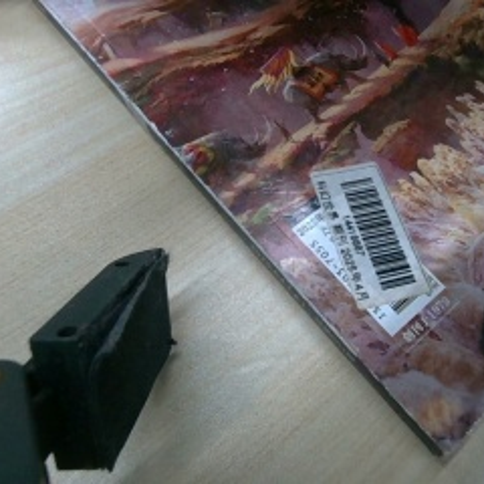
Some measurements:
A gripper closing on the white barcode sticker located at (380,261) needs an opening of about 0.018 metres.
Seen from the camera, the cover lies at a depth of 0.132 metres.
